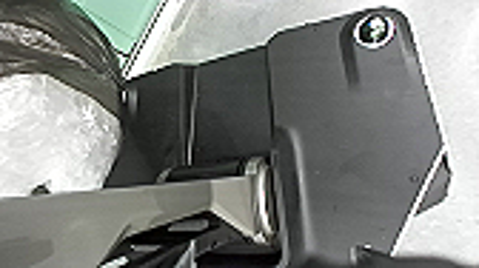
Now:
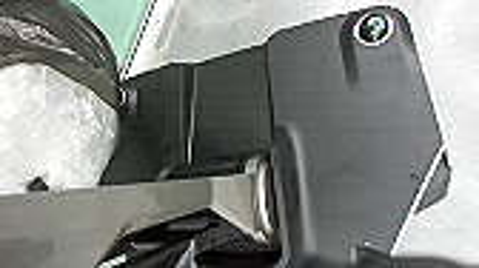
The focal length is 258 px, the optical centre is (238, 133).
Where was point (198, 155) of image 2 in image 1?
[197, 156]
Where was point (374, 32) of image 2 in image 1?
[374, 35]
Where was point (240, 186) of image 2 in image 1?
[240, 189]
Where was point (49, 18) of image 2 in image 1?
[50, 21]
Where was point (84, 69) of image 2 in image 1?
[85, 75]
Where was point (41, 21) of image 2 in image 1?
[42, 25]
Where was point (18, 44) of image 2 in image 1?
[19, 50]
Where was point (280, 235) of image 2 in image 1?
[280, 237]
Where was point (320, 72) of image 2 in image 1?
[320, 73]
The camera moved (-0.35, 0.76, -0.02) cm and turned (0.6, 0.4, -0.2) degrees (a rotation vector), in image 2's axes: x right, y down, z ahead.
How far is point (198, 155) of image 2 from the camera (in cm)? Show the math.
Match in image 1: (197, 156)
Lens distortion: small
Corrected for the turn = (197, 156) rotated by (-0.6, -0.4, 0.2) degrees = (195, 159)
Parallax in y = 159 − 155 = 4 px, too small to triangulate
Depth by eye ≈ 53.3 cm
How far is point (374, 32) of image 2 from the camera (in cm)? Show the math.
Match in image 1: (374, 35)
Lens distortion: small
Corrected for the turn = (374, 35) rotated by (-0.6, -0.4, 0.2) degrees = (372, 39)
Parallax in y = 39 − 32 = 7 px, too small to triangulate
Depth by eye ≈ 39.1 cm
